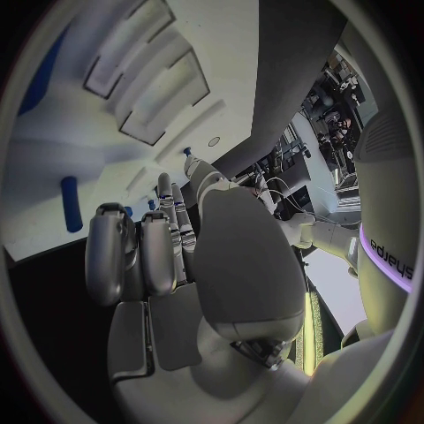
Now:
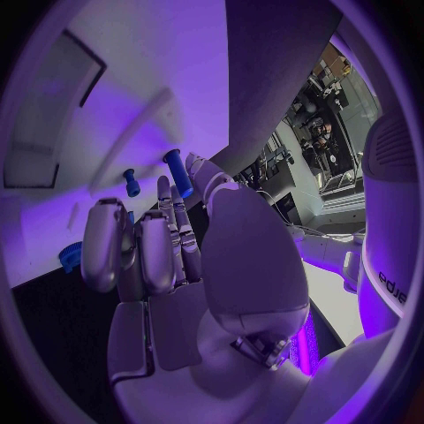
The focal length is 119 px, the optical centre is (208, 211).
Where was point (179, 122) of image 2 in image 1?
[222, 118]
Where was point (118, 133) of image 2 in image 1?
[188, 121]
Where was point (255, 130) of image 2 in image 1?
[271, 124]
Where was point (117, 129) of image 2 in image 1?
[188, 119]
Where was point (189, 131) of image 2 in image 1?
[226, 124]
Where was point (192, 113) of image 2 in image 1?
[229, 113]
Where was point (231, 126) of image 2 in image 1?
[253, 121]
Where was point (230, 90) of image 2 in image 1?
[254, 98]
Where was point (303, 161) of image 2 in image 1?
[320, 155]
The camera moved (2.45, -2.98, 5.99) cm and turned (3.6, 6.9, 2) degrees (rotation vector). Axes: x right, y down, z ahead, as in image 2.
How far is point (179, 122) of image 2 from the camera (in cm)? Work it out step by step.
Match in image 1: (222, 118)
Lens distortion: too large to triangulate
Depth by eye ≈ 9.9 cm
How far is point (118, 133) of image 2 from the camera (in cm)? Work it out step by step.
Match in image 1: (188, 121)
Lens distortion: too large to triangulate
Depth by eye ≈ 6.6 cm
